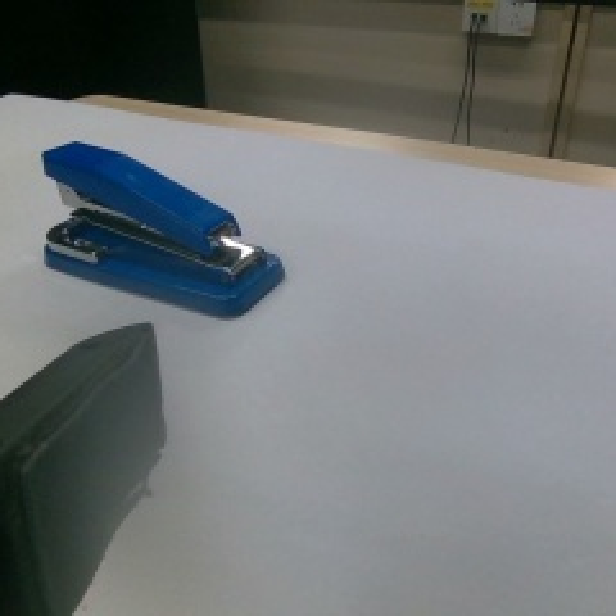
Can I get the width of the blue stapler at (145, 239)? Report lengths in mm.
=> 58 mm.
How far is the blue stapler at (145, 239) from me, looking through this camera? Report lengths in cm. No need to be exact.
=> 28 cm.
